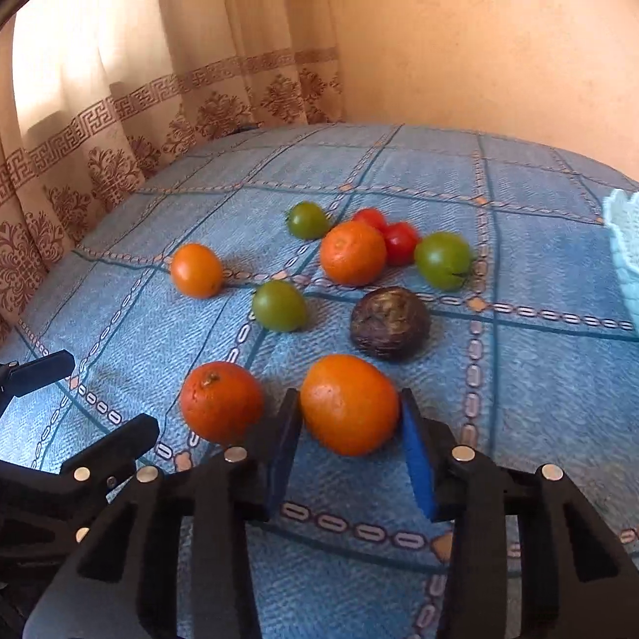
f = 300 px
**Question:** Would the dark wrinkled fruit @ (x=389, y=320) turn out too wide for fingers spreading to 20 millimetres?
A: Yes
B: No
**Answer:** A

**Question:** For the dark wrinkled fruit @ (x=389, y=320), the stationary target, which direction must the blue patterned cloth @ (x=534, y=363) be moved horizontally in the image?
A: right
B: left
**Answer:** B

